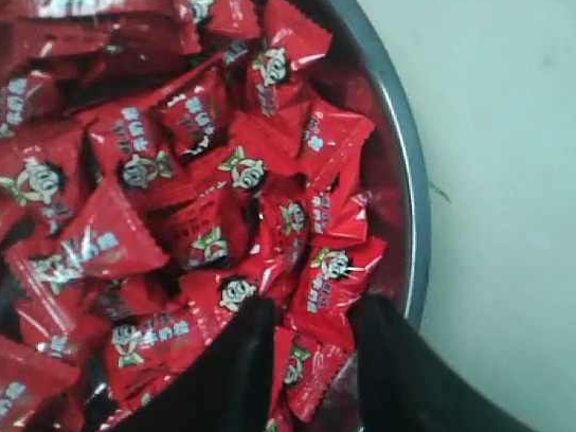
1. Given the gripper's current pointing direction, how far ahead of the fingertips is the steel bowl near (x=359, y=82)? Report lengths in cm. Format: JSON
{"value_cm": 6.9}
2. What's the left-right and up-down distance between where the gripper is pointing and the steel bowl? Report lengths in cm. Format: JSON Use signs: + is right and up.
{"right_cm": 1.4, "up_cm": 4.7}
